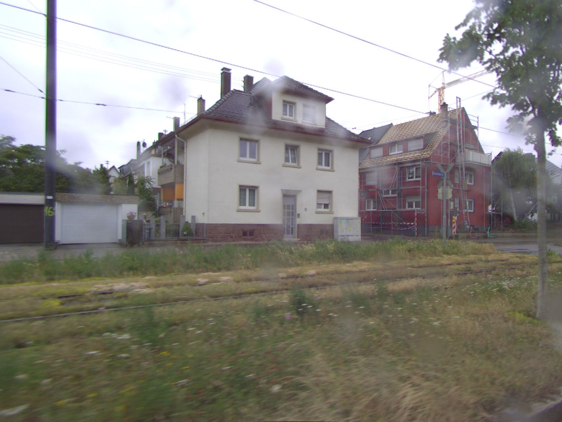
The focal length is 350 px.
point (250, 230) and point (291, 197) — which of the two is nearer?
point (250, 230)

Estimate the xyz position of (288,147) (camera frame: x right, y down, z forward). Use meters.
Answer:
(0.52, -3.99, 22.62)

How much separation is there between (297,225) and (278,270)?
42.6 ft

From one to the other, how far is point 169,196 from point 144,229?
8.42m

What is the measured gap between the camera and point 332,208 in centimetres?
2373

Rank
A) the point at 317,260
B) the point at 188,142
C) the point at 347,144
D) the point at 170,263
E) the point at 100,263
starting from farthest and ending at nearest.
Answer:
the point at 347,144 → the point at 188,142 → the point at 317,260 → the point at 170,263 → the point at 100,263

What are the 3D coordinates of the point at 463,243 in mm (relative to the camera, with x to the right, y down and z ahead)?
(9114, 1543, 16824)

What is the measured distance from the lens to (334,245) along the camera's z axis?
519 inches

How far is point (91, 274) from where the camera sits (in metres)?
9.00

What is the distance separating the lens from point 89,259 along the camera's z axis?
31.4 feet

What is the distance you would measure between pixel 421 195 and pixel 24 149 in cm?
3229

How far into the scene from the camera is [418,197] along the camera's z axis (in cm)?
3019

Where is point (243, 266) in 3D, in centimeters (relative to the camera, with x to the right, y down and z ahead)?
(-113, 162, 1065)

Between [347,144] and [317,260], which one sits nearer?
[317,260]

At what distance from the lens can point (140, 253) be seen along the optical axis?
33.1 feet

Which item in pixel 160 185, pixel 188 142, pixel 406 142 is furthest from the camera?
pixel 406 142

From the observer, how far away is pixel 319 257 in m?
12.3

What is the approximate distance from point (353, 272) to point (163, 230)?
14.7 metres

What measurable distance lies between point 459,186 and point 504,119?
2946 centimetres

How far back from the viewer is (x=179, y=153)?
28352 mm

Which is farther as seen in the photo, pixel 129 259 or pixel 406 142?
pixel 406 142

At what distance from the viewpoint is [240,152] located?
21.1 m

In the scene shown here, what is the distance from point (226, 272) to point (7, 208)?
1624 cm
